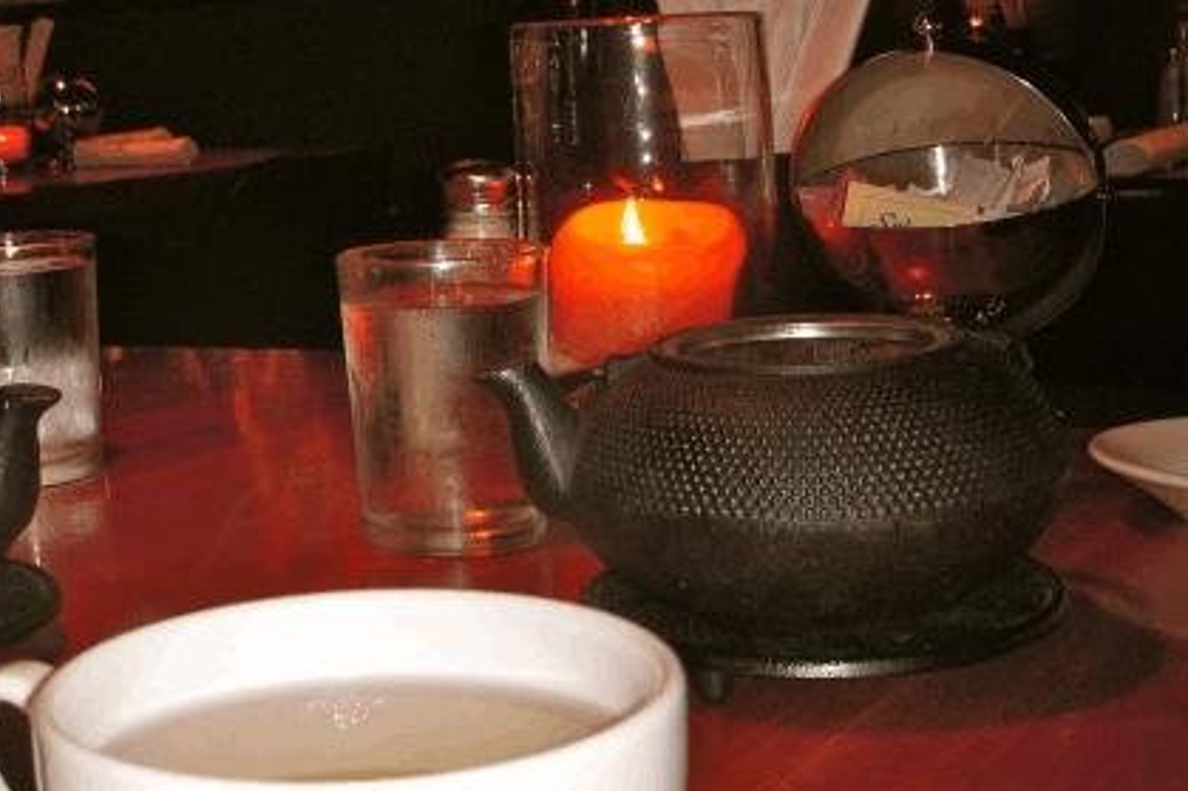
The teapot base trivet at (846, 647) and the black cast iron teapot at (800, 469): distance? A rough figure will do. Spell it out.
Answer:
Five centimetres
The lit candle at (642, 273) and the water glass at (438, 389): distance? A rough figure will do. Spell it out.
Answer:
Twelve centimetres
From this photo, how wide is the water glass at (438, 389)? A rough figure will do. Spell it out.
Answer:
Seven centimetres
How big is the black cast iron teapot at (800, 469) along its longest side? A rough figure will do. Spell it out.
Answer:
Fifteen centimetres
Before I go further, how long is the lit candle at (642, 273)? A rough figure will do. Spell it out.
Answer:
Eight centimetres
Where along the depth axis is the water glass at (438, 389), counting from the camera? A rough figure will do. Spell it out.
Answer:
Ninety-two centimetres
